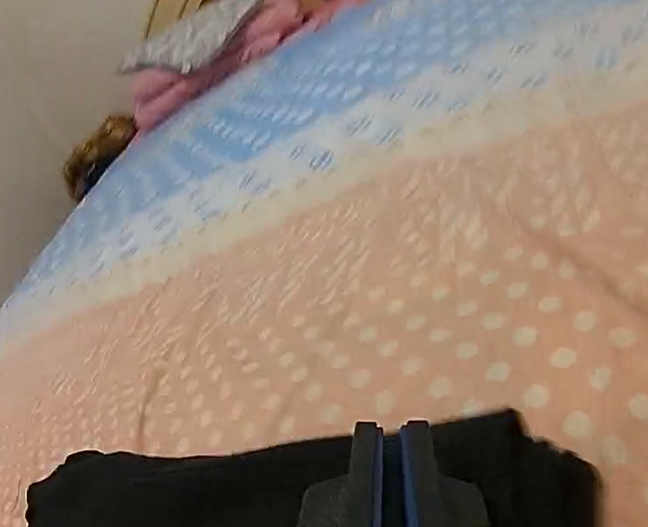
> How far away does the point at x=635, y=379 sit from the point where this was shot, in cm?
Approximately 14.9 cm.
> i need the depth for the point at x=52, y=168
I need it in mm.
It's 2134 mm away.
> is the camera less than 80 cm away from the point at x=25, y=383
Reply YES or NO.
YES
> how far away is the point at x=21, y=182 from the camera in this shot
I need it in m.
Somewhere near 1.970 m.
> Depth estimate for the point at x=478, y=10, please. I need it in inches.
25.8 in from the camera.
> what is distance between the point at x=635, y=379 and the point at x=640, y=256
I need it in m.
Roughly 0.060 m.
